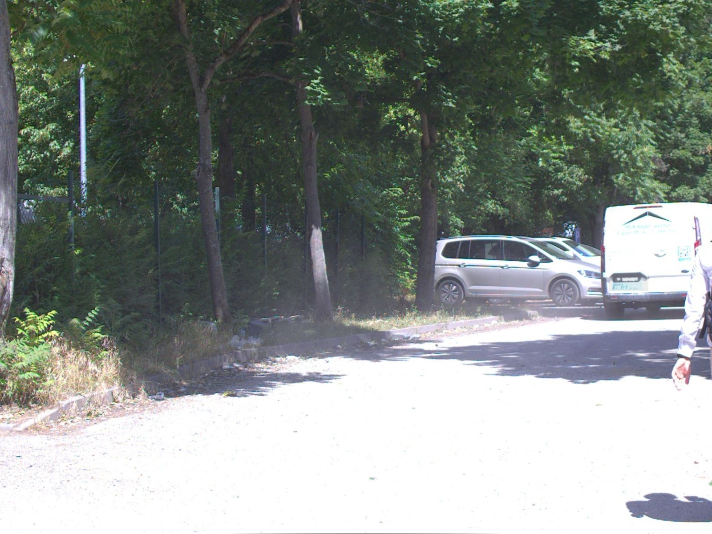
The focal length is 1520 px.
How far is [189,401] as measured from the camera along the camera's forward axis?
14168mm

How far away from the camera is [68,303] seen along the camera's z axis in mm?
15373

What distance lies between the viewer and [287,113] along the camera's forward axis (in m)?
26.0

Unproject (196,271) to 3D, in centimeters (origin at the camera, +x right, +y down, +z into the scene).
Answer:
(-207, 6, 1973)

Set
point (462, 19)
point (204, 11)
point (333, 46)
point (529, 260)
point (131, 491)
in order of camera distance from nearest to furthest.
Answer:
point (131, 491), point (204, 11), point (462, 19), point (333, 46), point (529, 260)

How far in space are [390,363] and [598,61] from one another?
10396mm

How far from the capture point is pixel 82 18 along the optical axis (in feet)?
45.8

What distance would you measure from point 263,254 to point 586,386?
8880 mm

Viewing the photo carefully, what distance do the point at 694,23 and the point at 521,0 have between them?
3.92m

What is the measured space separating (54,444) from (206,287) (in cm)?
896

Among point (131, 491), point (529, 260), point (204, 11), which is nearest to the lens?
point (131, 491)

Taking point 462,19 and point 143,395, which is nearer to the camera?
point 143,395

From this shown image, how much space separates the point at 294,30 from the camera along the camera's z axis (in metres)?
23.3

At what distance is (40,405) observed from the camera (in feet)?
41.1

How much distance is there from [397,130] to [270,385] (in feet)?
43.6

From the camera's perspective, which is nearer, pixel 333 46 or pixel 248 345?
pixel 248 345

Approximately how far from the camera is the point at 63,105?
27387 millimetres

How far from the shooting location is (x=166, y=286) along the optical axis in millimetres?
18541

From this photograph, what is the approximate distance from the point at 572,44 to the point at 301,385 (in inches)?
452

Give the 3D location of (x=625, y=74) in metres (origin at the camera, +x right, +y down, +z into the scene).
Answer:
(4.65, -3.30, 26.35)

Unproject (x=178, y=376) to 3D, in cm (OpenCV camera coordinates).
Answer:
(-178, 109, 1532)

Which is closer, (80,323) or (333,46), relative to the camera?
(80,323)

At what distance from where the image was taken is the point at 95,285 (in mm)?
15951
